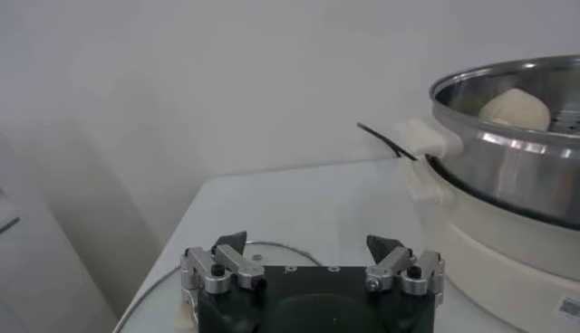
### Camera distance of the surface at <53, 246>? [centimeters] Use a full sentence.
Seen from the camera, the surface at <53, 246> lies at a depth of 64.7 cm.

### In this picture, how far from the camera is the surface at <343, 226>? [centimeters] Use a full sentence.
From the lens, the surface at <343, 226> is about 49.4 cm away.

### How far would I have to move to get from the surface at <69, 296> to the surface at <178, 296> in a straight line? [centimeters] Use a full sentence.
In the real scene, the surface at <69, 296> and the surface at <178, 296> are separated by 44.6 cm, point to point.

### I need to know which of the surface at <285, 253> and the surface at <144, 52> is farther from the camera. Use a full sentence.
Comparing the surface at <285, 253> with the surface at <144, 52>, the object at greater depth is the surface at <144, 52>.

